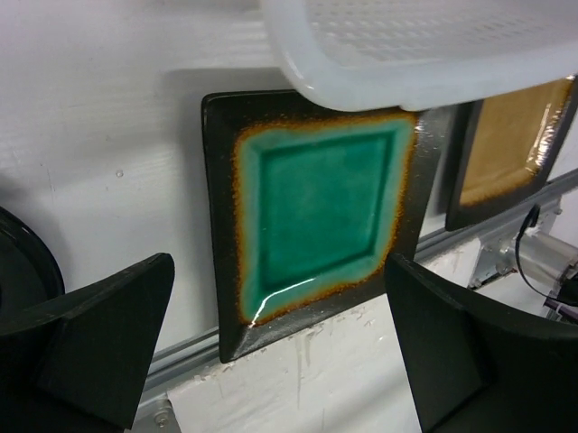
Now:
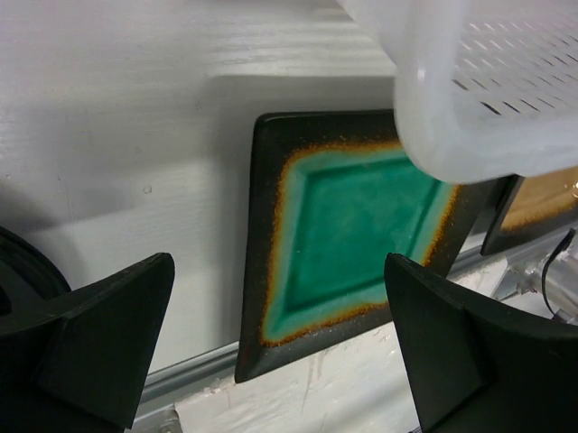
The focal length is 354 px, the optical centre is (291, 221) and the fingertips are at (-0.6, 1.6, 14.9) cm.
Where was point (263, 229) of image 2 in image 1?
[224, 201]
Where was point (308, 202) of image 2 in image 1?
[265, 179]
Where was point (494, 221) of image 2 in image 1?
[450, 196]
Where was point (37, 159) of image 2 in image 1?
[22, 148]
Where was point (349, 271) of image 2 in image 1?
[317, 249]
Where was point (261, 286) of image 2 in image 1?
[231, 259]
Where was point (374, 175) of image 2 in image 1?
[324, 153]
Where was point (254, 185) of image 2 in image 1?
[208, 160]
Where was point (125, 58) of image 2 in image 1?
[89, 58]
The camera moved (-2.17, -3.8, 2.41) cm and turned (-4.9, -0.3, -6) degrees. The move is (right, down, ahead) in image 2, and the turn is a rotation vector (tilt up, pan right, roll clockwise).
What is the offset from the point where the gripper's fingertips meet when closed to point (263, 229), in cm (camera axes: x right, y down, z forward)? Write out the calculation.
In image 1: (224, 201)
Lens distortion: small
Without the rotation = (224, 201) rotated by (4.9, 0.3, 6) degrees = (229, 164)
Parallax in y = 164 - 229 = -65 px
Pixels from centre = 164 - 221 = -57 px
Depth = (focal length * move down - pixels from centre * move ahead) / parallax = (354 * (-3.8) - (-57) * 2.41) / (-65) = (-1345.2 - (-137.37)) / (-65) = -1207.83 / (-65) = 18.6 cm
Right of the camera = (x - centre x) * depth / focal length = (263 - 291) * 18.6 / 354 = -1.5 cm
Down from the camera = (y - centre y) * depth / focal length = (229 - 221) * 18.6 / 354 = 0.4 cm
Offset = (right, down, depth) - fingertips = (-1.5, 0.4, 18.6) - (-0.6, 1.6, 14.9) = (-0.9, -1.2, 3.7) cm
If I closed now, would that point be between the fingertips? no
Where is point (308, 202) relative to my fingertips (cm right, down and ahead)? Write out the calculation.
In image 1: (265, 179)
Lens distortion: small
Without the rotation = (265, 179) rotated by (4.9, 0.3, 6) degrees = (273, 146)
Parallax in y = 146 - 202 = -56 px
Pixels from centre = 146 - 221 = -75 px
Depth = (focal length * move down - pixels from centre * move ahead) / parallax = (354 * (-3.8) - (-75) * 2.41) / (-56) = (-1345.2 - (-180.75)) / (-56) = -1164.45 / (-56) = 20.8 cm
Right of the camera = (x - centre x) * depth / focal length = (308 - 291) * 20.8 / 354 = 1.0 cm
Down from the camera = (y - centre y) * depth / focal length = (202 - 221) * 20.8 / 354 = -1.1 cm
Offset = (right, down, depth) - fingertips = (1.0, -1.1, 20.8) - (-0.6, 1.6, 14.9) = (1.6, -2.7, 5.9) cm
If I closed now, would that point be between the fingertips? no
